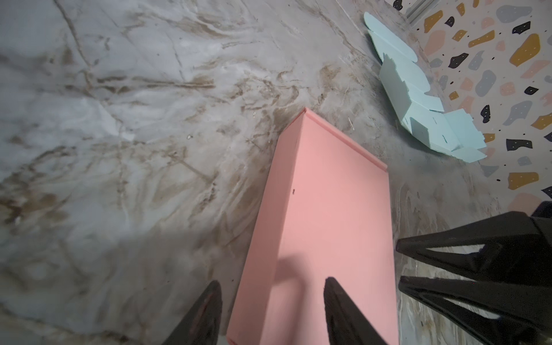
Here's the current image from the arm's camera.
Q: does the gripper's pointing line pass within 5 centimeters of the pink box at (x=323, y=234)
A: Yes.
Q: Teleop check — nudging the hand 8 centimeters forward, would it still be short of the pink box?
A: No.
